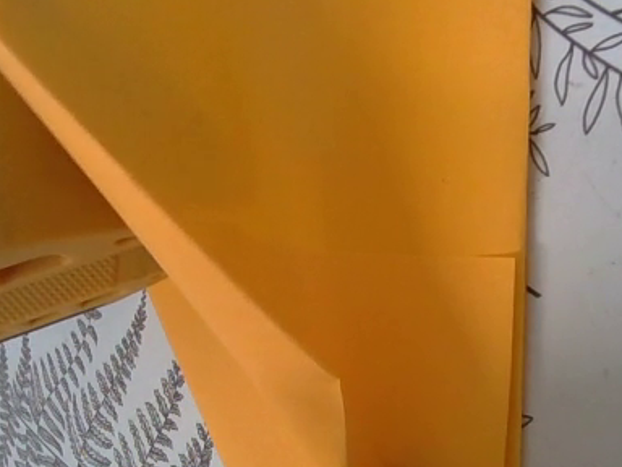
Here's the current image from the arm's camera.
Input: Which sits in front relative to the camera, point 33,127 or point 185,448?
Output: point 33,127
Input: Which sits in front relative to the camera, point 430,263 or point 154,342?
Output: point 430,263
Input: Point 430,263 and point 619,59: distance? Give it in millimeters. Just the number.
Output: 34
